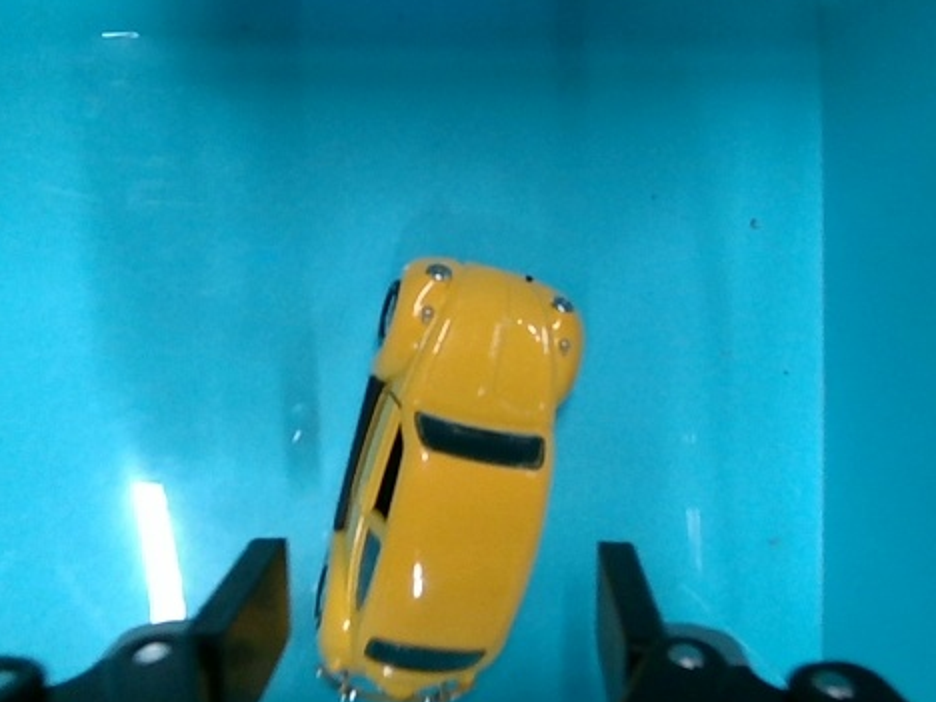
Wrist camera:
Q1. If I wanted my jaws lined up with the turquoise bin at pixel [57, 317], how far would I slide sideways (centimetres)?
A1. left 9.4 cm

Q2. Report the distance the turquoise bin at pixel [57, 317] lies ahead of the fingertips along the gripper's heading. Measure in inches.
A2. approximately 1.0 in

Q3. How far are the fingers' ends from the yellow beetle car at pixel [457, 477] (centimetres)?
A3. approximately 2.1 cm

